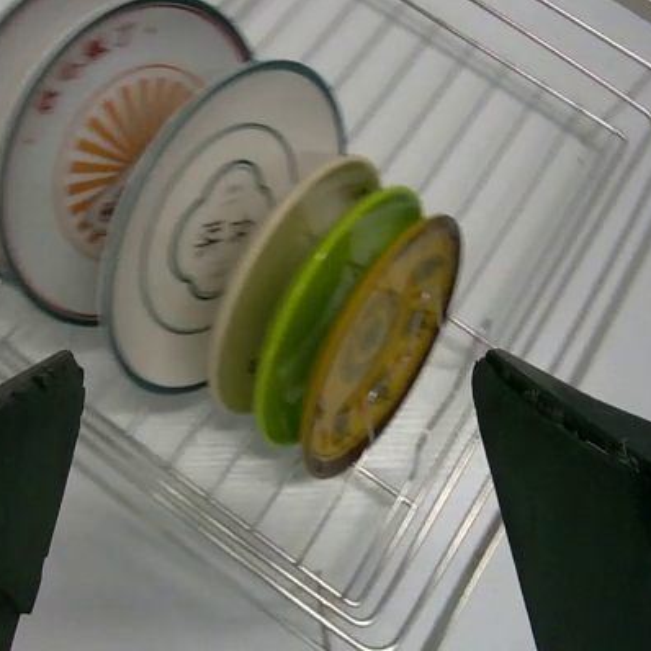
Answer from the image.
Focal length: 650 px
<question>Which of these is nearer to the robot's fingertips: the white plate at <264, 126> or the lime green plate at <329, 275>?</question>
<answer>The lime green plate.</answer>
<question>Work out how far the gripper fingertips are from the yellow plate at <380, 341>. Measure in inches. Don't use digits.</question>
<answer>Seven inches.</answer>
